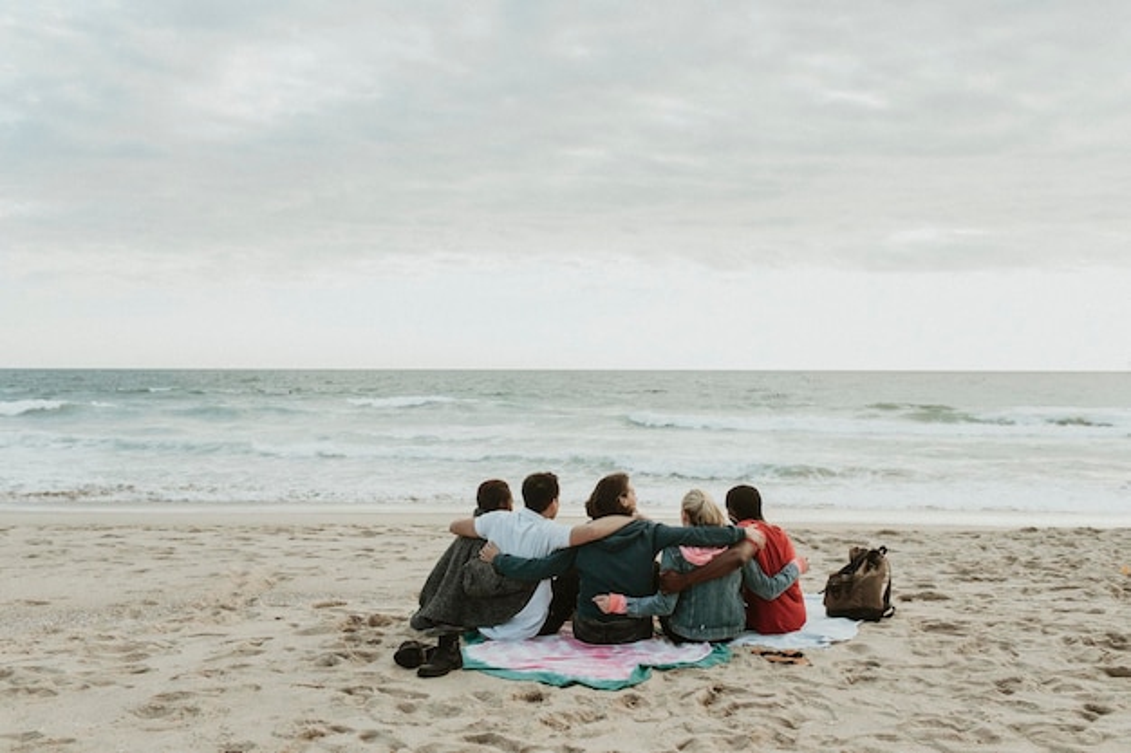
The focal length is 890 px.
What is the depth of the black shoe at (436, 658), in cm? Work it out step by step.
Edges: (418, 667), (462, 667)
Physical span across the line of sight ~ 24.0 cm
Span in pixels = 462 - 418 = 44 px
Depth = focal length * physical span / span in pixels = 890 * 24.0 / 44 = 485.5 cm
